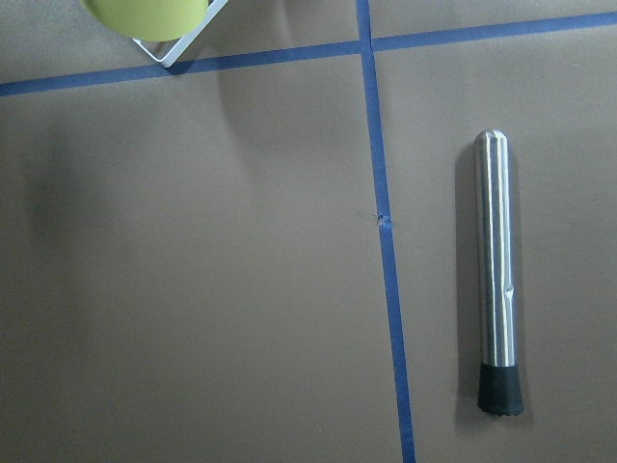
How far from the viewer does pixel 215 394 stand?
1.161ft

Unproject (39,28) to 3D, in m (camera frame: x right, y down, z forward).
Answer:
(-0.210, -0.160, 0.346)

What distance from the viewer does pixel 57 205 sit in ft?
1.151

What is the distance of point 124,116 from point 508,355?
13.53 inches

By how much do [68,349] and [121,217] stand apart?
11.3 centimetres

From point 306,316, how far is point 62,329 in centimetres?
19.3

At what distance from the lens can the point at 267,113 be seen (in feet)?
1.135

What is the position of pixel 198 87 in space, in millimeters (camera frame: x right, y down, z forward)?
(-85, -113, 346)

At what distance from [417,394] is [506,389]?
0.213ft

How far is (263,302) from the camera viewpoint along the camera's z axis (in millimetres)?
351

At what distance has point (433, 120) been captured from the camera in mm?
344

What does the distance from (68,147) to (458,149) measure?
0.302m

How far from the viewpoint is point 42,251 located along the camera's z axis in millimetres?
352

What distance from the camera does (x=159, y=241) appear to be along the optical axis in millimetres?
350

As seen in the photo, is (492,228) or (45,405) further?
(45,405)

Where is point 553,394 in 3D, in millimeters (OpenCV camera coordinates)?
(191, 125, 349)

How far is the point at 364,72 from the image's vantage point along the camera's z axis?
0.344m

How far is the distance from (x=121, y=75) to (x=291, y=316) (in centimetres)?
22.9

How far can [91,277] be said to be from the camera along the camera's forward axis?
352 mm
